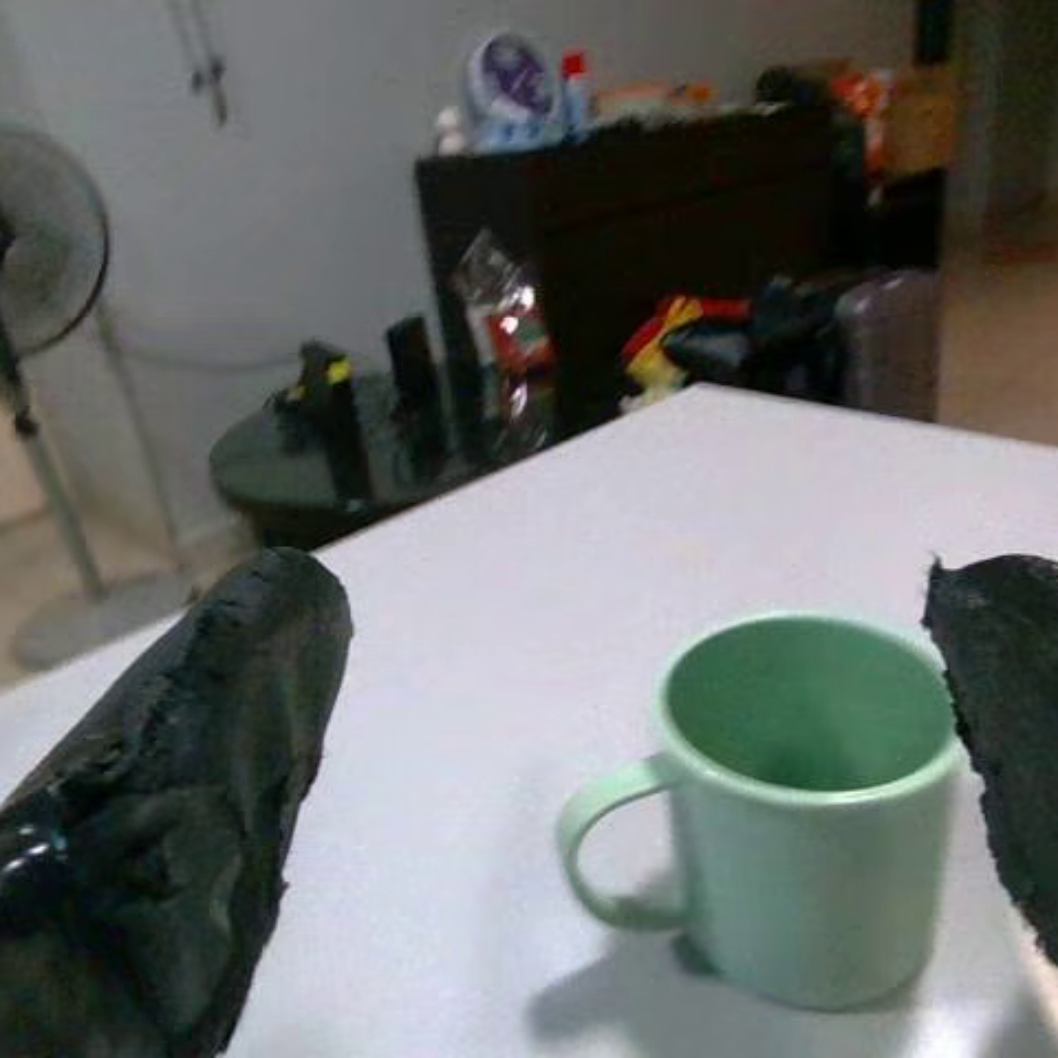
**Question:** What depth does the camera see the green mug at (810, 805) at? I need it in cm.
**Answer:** 21.4 cm

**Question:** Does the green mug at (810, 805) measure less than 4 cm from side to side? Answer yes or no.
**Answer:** no

